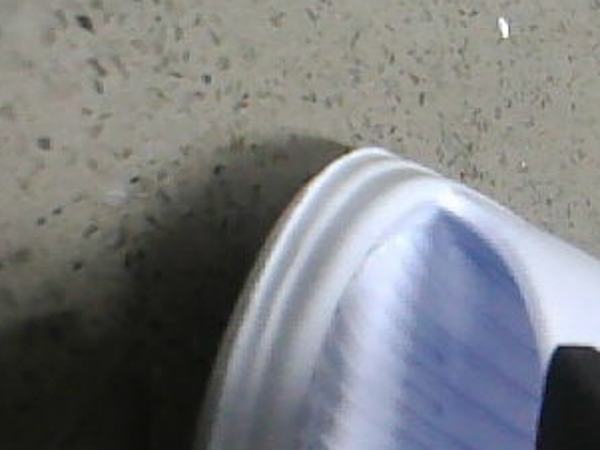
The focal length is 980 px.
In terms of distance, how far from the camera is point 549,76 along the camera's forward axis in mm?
256

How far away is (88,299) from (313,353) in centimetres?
3.4

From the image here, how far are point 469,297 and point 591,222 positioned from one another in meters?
0.119

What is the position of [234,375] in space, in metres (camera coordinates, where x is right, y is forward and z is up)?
(-0.008, 0.119, -0.018)

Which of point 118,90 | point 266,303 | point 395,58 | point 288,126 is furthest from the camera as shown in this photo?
point 395,58

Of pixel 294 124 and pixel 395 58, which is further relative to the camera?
pixel 395 58

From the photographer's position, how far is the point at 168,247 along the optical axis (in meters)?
0.149

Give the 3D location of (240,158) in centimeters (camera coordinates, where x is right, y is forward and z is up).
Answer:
(-1.0, 16.3, 1.1)

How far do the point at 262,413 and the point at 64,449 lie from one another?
0.033 m

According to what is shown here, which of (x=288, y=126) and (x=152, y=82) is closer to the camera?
(x=152, y=82)

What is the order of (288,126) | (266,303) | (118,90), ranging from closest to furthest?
(266,303), (118,90), (288,126)

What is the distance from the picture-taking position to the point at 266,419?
0.118 metres

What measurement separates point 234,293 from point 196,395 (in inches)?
0.67

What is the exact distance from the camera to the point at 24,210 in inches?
5.19

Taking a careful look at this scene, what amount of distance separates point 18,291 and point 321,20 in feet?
0.271

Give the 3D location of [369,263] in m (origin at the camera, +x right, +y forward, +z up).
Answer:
(0.010, 0.148, -0.006)

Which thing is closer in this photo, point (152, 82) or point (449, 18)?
point (152, 82)

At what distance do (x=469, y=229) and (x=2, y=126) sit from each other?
0.239ft

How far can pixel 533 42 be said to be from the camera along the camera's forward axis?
0.252m

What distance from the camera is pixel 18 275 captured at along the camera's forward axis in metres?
0.130

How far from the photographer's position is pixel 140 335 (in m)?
0.143

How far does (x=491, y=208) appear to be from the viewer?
0.165 m

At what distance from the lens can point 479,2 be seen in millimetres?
233
